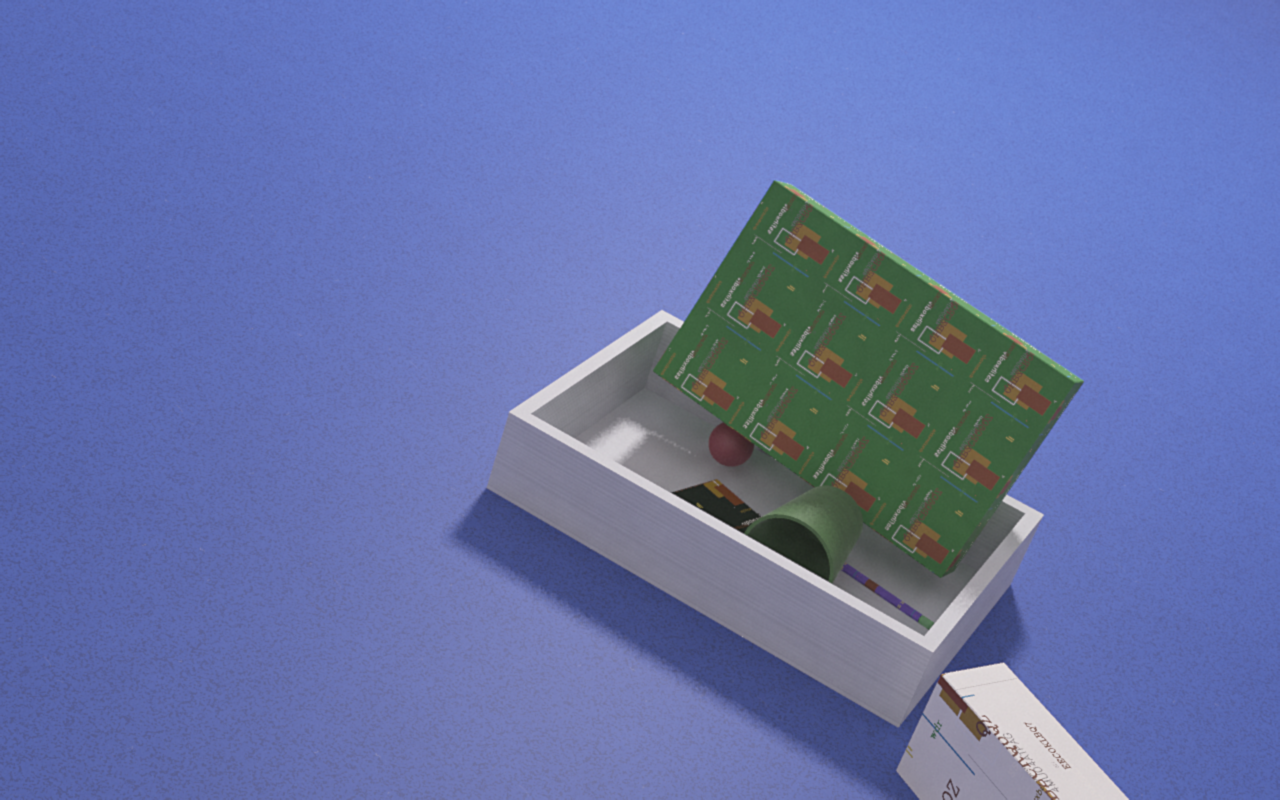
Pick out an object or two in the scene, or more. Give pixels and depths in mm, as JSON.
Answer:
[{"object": "ball", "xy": [729, 446], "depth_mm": 1771}, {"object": "cup", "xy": [822, 518], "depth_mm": 1625}]

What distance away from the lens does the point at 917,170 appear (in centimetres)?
247.7

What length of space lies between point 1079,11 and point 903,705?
189.3 centimetres

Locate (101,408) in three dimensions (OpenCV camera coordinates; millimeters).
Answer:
(-419, 7, 1613)

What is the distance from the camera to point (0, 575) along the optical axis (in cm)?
142.0

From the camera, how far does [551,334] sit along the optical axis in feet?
6.253

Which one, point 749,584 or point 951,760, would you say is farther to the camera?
point 749,584

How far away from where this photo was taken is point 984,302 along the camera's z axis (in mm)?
2224

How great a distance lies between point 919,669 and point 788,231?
0.398 m

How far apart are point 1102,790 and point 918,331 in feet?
1.428

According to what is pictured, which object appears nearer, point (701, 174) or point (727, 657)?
point (727, 657)

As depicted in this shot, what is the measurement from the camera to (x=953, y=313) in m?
1.678

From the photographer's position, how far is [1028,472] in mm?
1942

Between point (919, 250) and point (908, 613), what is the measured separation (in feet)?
2.305

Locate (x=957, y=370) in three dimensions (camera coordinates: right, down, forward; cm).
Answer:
(25.7, -2.4, 167.8)

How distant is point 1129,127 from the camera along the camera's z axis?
2813mm

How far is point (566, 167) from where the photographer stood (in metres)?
2.211

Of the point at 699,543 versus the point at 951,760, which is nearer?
the point at 951,760
